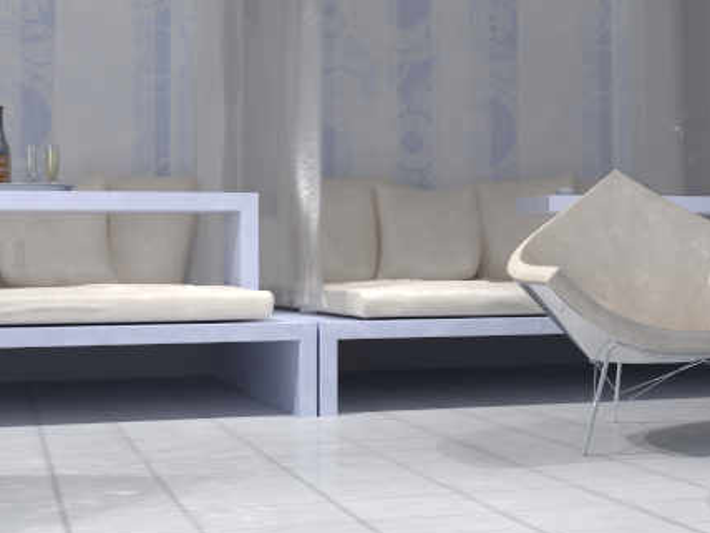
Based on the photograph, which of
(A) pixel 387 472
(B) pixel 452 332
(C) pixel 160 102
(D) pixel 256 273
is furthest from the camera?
(C) pixel 160 102

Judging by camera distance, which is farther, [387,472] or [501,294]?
[501,294]

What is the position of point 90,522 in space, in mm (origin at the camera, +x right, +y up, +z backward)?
(-491, -477, -2866)

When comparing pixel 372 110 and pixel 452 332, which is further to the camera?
pixel 372 110

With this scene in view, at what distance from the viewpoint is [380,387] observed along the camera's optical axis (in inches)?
229

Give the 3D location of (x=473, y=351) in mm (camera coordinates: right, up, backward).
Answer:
(562, -400, -6970)

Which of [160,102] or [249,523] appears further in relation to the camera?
[160,102]

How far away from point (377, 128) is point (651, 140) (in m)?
1.36

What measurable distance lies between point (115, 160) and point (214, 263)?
659 millimetres

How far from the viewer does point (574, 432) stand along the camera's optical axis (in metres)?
4.16

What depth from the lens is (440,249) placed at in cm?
667

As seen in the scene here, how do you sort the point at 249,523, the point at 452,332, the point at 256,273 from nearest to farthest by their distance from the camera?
the point at 249,523, the point at 452,332, the point at 256,273

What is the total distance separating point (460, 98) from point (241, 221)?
6.65 ft

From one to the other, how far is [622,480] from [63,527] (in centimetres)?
119

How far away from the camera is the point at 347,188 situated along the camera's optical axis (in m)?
6.79

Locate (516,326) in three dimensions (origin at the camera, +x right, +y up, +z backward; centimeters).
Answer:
(54, -20, -488)

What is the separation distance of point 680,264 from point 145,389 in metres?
2.53

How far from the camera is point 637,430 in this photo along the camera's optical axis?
417 cm

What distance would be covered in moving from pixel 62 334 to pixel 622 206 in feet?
5.66

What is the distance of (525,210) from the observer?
605 centimetres

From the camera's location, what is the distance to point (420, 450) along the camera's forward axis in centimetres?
383

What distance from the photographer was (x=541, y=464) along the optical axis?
3523 mm

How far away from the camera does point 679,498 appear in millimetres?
2956
